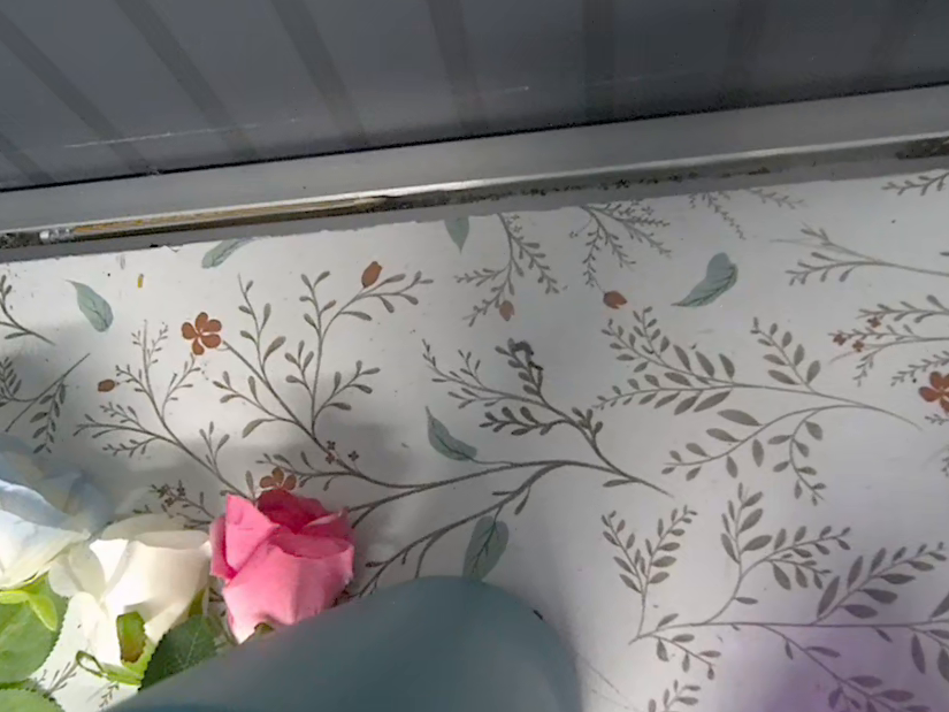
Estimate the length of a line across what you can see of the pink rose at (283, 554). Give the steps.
True size ≈ 4.9 cm
Endpoints: (214, 575), (350, 534)
Apparent size = √((350 − 214)² + (575 − 534)²) = 142 px
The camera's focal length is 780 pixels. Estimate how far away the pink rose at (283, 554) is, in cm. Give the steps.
Distance from the camera = focal length × true size / apparent size = 780 × 4.9 / 142 = 26.9 cm
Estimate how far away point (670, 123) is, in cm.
33.8
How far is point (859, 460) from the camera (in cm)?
28.5
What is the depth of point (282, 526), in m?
0.274
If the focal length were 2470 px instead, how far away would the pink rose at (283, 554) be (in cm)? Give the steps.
Distance from the camera = focal length × true size / apparent size = 2470 × 4.9 / 142 = 85.2 cm
